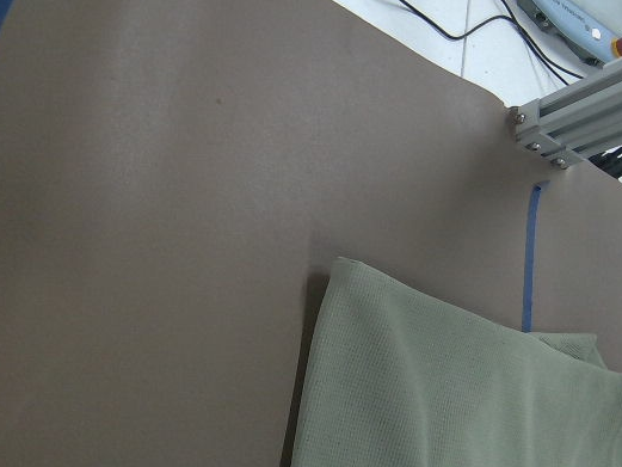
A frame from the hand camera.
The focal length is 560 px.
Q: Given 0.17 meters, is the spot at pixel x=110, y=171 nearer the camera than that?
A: no
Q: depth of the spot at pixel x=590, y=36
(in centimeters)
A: approximately 74.6 centimeters
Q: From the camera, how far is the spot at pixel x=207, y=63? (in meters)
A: approximately 0.330 meters
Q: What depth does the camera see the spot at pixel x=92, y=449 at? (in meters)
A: approximately 0.250 meters
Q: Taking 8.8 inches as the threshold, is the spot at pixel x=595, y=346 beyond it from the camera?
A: yes
